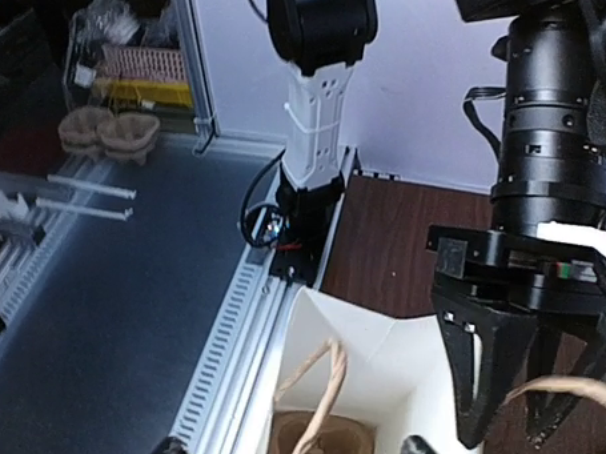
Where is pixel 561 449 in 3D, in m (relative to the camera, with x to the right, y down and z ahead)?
(0.334, 0.286, 0.470)

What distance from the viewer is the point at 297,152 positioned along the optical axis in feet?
1.768

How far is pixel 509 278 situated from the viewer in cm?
17.1

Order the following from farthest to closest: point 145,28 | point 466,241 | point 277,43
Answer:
1. point 145,28
2. point 277,43
3. point 466,241

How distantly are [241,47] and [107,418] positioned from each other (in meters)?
0.620

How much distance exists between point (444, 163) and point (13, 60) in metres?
3.679

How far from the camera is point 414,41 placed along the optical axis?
2.124 ft

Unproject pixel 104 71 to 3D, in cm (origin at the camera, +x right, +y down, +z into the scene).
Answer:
(-46.1, -36.3, 94.2)

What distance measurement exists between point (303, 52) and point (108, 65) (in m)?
0.741

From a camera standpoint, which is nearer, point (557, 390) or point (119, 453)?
point (557, 390)

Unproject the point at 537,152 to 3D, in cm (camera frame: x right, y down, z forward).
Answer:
(9.9, -3.1, 17.2)

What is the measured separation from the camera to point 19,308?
24.76 inches

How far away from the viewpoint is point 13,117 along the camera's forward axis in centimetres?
246.2

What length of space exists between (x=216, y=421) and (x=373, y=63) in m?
0.580

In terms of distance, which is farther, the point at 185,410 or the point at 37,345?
the point at 37,345

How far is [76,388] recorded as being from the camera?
0.546 m

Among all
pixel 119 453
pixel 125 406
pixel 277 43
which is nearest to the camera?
pixel 277 43

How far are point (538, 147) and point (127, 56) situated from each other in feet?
3.127

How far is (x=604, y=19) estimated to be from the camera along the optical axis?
5.30 inches

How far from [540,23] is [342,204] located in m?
0.596

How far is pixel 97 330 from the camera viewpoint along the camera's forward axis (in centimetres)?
60.5

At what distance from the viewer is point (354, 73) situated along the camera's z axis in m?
0.718

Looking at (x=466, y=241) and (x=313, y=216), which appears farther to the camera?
(x=313, y=216)
